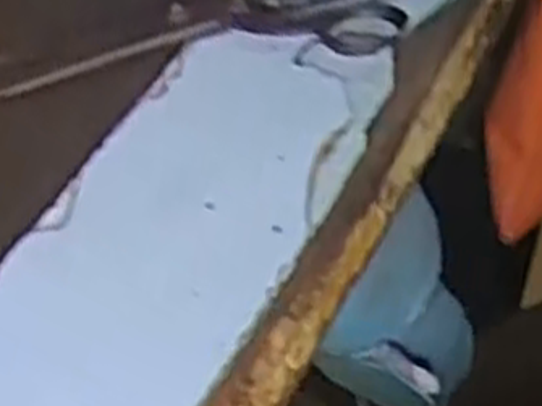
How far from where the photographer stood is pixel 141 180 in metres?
0.461

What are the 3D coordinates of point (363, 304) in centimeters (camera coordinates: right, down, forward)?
(4.6, 5.0, 60.7)

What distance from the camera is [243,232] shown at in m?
0.439

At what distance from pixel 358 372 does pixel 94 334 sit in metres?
0.260

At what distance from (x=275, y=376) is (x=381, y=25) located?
165 millimetres

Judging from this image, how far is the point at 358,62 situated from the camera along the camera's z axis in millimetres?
497

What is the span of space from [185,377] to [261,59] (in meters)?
0.162

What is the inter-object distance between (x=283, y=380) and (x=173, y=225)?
7.0 centimetres

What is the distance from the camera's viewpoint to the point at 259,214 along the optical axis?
0.445m

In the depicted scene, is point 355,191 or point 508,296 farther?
point 508,296

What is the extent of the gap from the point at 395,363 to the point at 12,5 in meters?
0.259

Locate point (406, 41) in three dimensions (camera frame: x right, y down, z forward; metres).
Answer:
(0.055, -0.066, 0.503)

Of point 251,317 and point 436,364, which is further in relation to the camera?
point 436,364

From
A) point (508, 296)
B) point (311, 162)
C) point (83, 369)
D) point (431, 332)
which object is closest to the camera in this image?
point (83, 369)

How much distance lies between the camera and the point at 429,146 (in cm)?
51.0

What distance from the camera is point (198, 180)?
458 millimetres

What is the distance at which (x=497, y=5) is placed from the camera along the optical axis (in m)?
0.551

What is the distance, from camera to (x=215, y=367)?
39.7cm

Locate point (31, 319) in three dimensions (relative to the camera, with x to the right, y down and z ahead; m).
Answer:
(-0.081, 0.040, 0.413)

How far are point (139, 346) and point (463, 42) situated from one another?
0.705 ft

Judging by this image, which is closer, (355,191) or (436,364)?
(355,191)

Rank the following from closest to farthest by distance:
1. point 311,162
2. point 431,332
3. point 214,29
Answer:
point 311,162
point 214,29
point 431,332

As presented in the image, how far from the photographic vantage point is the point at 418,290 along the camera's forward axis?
2.001ft
